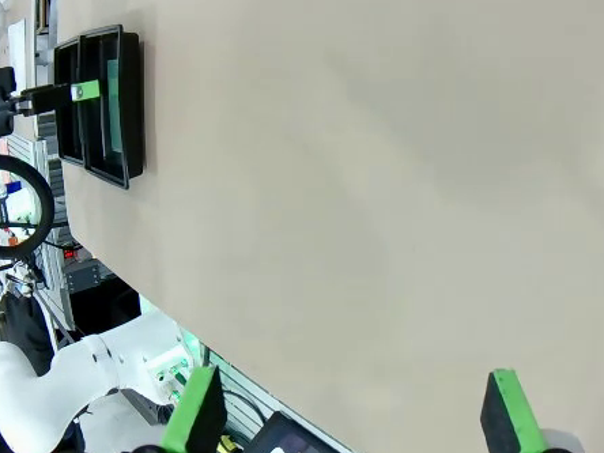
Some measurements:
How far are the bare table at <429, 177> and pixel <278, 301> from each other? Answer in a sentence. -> The bare table at <429, 177> and pixel <278, 301> sit about 0.197 m from each other.
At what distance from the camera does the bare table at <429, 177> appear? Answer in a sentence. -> From the viewpoint of this photo, the bare table at <429, 177> is 0.288 m away.
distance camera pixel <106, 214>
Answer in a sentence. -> Pixel <106, 214> sits 0.699 m from the camera.
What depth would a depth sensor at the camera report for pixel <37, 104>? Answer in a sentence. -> In this image, the depth of pixel <37, 104> is roughly 0.519 m.
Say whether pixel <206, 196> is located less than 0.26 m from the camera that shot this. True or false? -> False
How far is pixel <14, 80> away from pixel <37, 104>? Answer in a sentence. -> Pixel <14, 80> and pixel <37, 104> are 0.070 m apart.
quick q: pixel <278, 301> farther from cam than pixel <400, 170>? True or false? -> True
